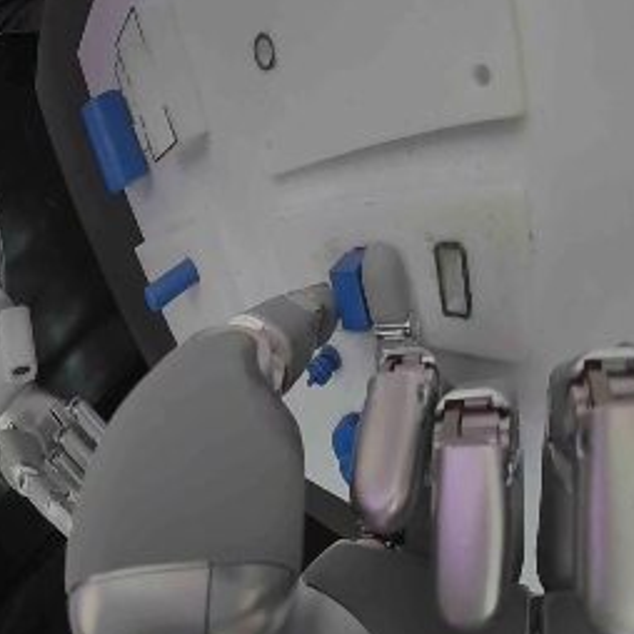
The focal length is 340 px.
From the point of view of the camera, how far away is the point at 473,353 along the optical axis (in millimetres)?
119

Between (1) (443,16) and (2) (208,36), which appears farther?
(2) (208,36)

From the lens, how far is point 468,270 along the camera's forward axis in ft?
0.348

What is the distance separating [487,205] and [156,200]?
0.248 metres

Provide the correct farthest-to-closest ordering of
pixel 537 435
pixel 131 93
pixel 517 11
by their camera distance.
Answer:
pixel 131 93 → pixel 537 435 → pixel 517 11

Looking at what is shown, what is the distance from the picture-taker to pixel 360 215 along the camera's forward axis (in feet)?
0.411

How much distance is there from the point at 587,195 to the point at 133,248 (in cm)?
40.9

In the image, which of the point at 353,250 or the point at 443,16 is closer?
the point at 443,16

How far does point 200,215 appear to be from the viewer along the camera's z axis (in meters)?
0.216

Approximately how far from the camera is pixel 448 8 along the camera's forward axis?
0.244ft

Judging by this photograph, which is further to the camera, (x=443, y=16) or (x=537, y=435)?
(x=537, y=435)

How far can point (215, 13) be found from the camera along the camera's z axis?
0.429 ft

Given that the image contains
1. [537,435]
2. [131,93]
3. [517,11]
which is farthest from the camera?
[131,93]

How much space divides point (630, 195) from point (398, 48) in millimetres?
75

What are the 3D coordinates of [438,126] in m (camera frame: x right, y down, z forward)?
(0.035, -0.046, 0.091)

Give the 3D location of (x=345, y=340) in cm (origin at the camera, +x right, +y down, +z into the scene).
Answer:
(1.5, 1.0, 17.8)

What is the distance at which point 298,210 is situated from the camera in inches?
5.87

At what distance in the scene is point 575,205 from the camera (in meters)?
0.079

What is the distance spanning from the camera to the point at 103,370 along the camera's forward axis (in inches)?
33.93

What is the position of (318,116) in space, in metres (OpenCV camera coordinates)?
(0.000, -0.059, 0.118)

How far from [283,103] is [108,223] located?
1.219 feet

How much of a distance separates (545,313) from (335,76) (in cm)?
9.7

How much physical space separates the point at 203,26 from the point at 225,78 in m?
0.026
